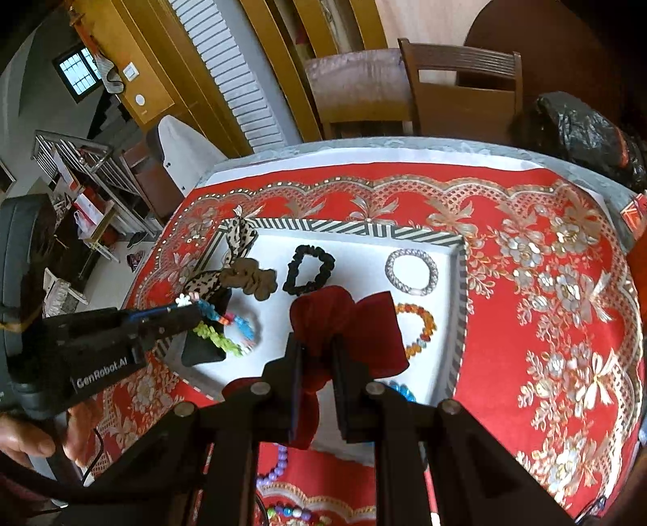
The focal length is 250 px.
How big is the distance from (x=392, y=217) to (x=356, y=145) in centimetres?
21.1

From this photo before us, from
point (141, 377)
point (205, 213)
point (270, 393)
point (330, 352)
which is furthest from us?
point (205, 213)

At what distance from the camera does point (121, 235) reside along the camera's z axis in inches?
95.98

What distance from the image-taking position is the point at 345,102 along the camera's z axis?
2.316 ft

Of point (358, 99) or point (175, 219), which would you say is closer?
point (175, 219)

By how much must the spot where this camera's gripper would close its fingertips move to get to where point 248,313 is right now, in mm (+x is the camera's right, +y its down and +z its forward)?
(-80, 9, 165)

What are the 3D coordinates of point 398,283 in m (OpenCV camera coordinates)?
(0.092, 0.007, 0.254)

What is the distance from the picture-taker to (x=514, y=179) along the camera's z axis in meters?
0.275

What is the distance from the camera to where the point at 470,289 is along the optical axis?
22.7 centimetres

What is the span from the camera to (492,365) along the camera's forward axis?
0.181m

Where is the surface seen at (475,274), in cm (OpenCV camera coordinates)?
(18.1, -0.2, 23.2)

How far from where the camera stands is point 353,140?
17.24 inches

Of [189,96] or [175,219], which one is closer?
[175,219]

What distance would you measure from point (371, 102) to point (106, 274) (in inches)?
116.22

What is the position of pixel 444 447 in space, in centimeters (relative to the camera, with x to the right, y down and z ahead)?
(3.8, 4.9, 5.2)

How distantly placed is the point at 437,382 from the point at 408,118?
823 millimetres

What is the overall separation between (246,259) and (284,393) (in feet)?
0.868

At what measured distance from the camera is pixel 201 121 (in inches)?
33.57

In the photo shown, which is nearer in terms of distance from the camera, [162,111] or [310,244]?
[310,244]

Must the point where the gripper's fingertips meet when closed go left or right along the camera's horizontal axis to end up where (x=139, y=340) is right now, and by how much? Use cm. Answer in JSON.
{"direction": "left", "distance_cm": 9.6}

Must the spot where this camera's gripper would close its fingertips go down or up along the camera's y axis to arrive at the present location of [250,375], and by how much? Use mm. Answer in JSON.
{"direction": "down", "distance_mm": 73}

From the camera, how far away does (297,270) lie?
0.300m

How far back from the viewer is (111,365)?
0.276ft

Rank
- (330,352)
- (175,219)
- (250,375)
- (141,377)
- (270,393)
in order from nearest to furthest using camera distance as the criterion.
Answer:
(270,393), (330,352), (250,375), (141,377), (175,219)

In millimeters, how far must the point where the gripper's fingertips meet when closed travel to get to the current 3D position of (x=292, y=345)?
28

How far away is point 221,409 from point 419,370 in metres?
0.192

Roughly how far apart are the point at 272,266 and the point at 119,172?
223.8 cm
